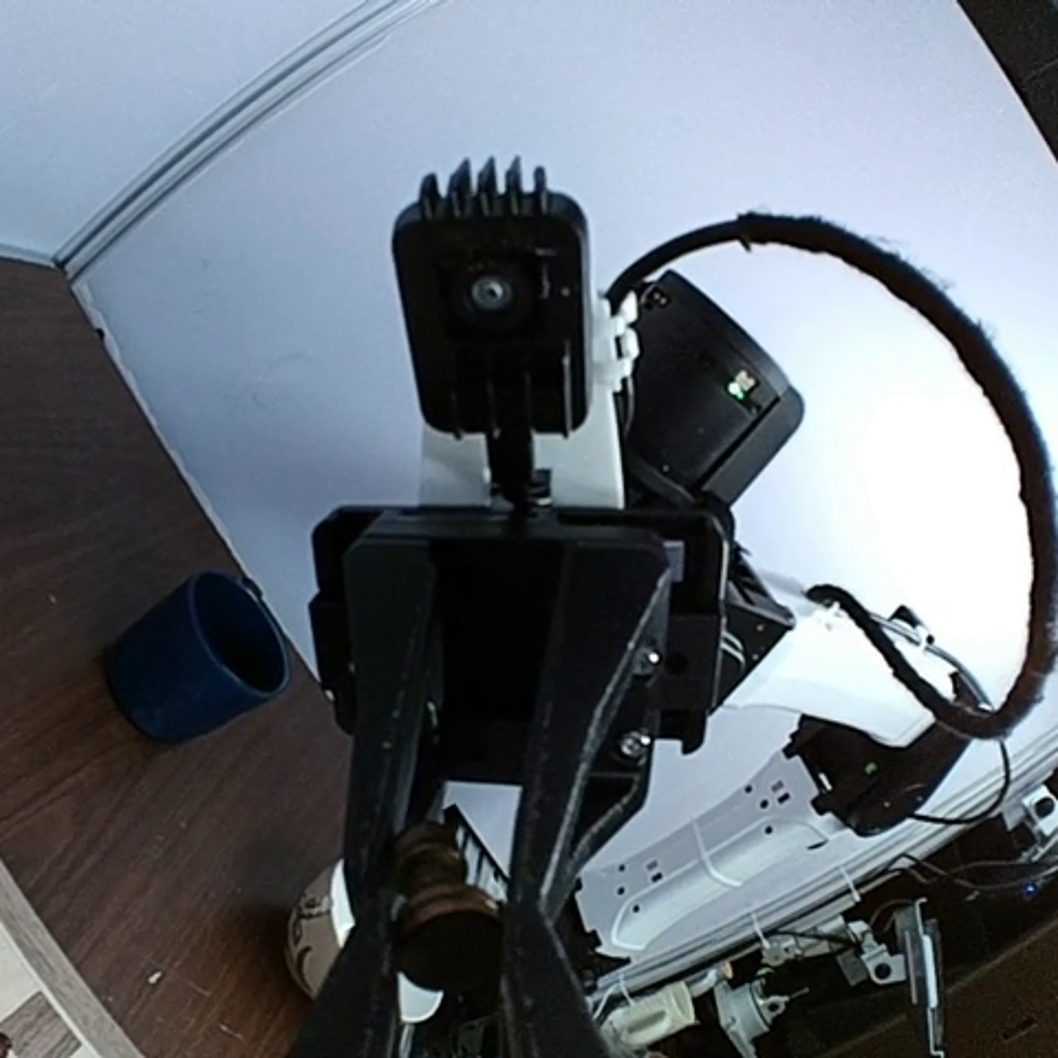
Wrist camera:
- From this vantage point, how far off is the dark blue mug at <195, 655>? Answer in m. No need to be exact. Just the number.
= 0.40
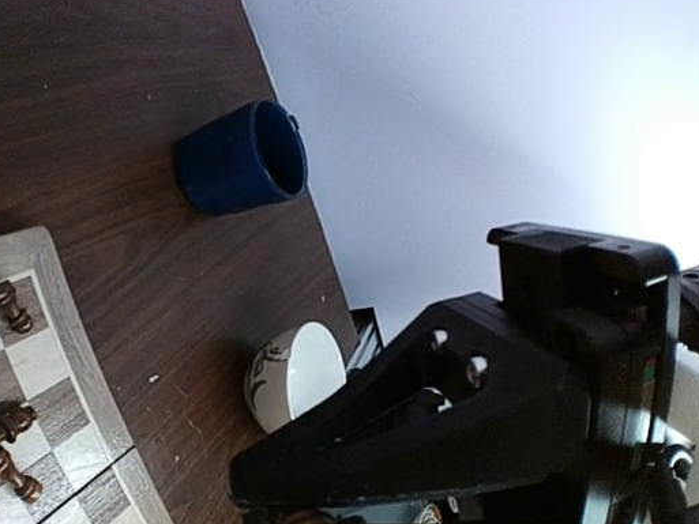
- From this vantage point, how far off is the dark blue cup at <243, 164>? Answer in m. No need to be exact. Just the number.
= 0.34
